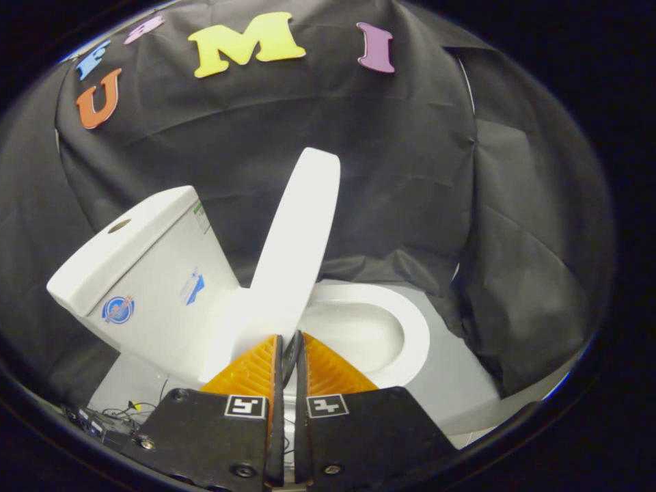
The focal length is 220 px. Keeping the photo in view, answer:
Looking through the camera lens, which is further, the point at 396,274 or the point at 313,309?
the point at 396,274

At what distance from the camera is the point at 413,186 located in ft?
2.93

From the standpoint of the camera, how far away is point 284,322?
5.29 inches

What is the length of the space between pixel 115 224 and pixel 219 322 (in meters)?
0.34

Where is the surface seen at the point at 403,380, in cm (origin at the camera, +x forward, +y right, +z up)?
(33.8, 16.6, -29.9)

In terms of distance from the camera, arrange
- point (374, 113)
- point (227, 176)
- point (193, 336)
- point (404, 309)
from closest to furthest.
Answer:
point (193, 336) < point (404, 309) < point (374, 113) < point (227, 176)

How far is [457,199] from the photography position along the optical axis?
2.920 feet

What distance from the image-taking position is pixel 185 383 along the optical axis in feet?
0.83

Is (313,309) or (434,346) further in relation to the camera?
(434,346)

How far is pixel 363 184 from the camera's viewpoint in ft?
2.96

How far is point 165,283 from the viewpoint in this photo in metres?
0.28

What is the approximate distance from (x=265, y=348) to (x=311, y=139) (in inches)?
33.30

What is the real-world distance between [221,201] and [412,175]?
34.11 inches

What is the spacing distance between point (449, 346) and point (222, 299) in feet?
3.07

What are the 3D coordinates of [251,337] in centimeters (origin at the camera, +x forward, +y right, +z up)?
(13.1, -5.0, -7.1)

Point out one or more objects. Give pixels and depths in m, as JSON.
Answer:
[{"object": "tank", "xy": [141, 273], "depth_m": 0.230}]

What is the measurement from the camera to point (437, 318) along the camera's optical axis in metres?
0.91

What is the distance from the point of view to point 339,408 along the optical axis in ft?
0.19
